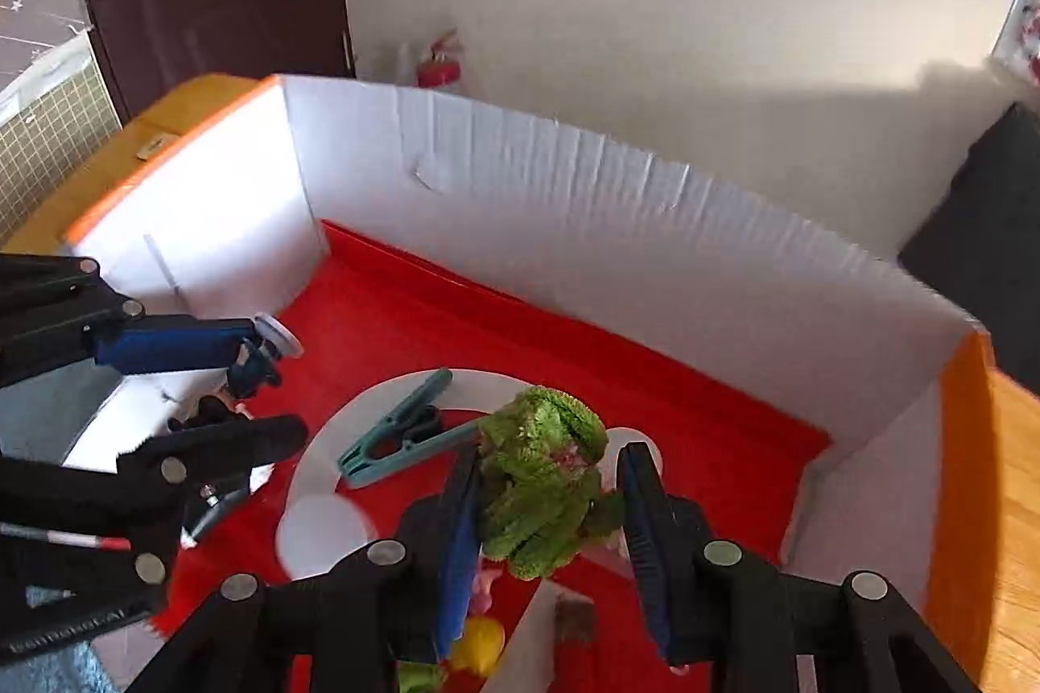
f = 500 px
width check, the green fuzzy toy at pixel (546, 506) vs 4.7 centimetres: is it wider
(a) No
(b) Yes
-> (a)
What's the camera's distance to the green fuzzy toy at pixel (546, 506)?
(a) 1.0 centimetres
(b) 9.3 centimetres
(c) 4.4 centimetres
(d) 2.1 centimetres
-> (b)
